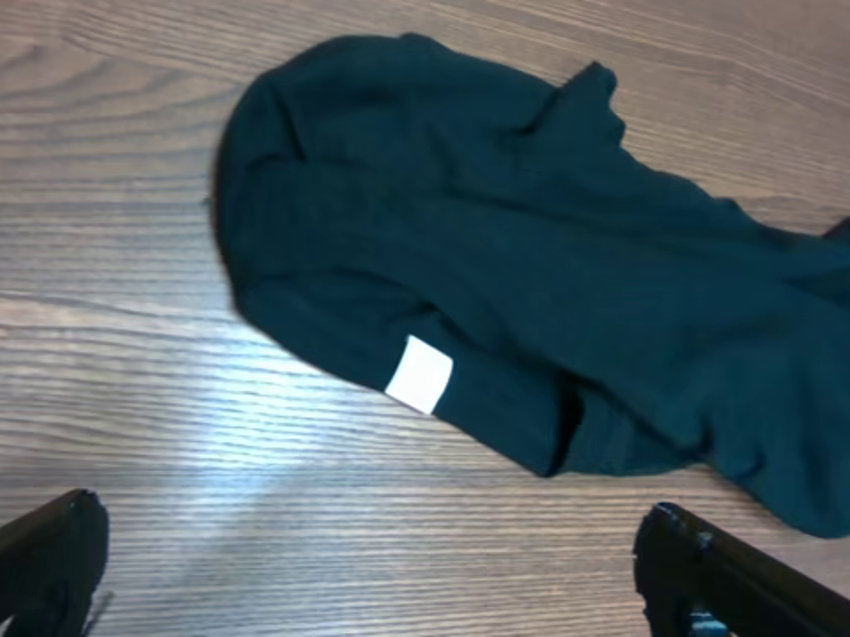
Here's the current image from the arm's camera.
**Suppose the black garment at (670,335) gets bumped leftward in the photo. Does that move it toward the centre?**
yes

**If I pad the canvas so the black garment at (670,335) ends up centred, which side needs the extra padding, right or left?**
right

